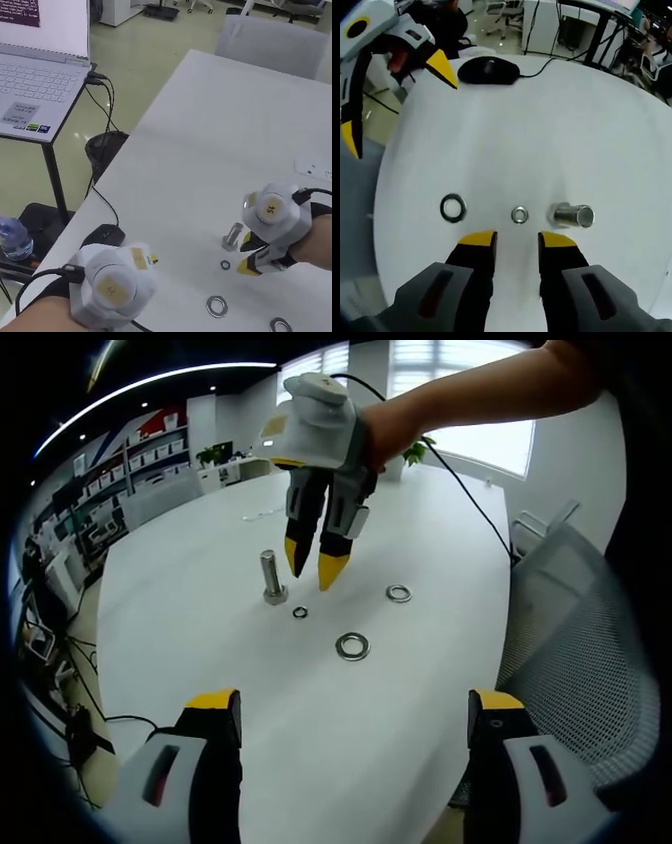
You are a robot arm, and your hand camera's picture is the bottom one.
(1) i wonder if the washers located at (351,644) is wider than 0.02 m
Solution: yes
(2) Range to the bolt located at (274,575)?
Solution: ~0.259 m
